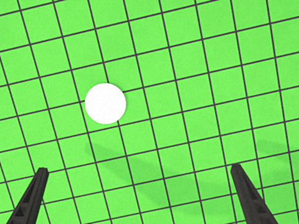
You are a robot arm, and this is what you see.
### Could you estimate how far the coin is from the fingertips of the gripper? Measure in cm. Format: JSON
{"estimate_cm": 4.1}

